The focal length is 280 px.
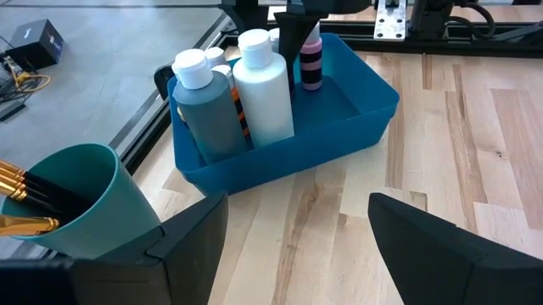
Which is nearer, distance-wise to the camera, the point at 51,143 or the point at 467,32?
the point at 467,32

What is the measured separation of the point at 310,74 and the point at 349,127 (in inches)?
5.58

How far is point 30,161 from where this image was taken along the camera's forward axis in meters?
1.667

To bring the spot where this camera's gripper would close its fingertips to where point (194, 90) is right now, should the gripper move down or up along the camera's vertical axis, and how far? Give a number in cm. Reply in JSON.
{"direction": "up", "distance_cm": 7.3}

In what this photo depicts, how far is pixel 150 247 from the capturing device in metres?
0.063

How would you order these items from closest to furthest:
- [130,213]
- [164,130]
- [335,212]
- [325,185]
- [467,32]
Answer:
[130,213], [335,212], [325,185], [164,130], [467,32]

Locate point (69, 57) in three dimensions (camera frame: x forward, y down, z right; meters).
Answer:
(2.468, -0.890, -1.852)

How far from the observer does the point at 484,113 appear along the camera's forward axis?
0.357 m

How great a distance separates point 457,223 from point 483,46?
313 millimetres

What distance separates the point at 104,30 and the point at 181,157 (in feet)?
10.419

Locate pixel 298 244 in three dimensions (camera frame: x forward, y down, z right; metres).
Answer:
(0.278, 0.091, 0.025)

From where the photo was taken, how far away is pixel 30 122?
6.302 feet

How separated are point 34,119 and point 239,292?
241.5cm

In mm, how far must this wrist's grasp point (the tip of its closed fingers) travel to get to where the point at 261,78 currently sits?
154

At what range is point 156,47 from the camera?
2.380 meters

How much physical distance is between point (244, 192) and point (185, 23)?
2.766m

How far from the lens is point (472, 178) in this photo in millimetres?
300

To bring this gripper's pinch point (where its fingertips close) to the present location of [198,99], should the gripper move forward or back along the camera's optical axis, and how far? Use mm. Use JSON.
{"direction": "forward", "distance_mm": 117}

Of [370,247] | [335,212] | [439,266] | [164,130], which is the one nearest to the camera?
[439,266]

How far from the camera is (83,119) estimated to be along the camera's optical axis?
1.868 m

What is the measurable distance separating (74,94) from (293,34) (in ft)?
7.882

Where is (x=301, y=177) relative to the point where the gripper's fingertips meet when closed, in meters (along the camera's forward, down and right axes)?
(0.220, 0.008, 0.023)

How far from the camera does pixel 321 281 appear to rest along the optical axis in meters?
0.252

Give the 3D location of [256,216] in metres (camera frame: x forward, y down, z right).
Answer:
(0.304, 0.068, -0.019)

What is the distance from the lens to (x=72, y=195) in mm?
243

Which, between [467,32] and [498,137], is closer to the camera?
[498,137]

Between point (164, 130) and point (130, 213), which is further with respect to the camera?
point (164, 130)
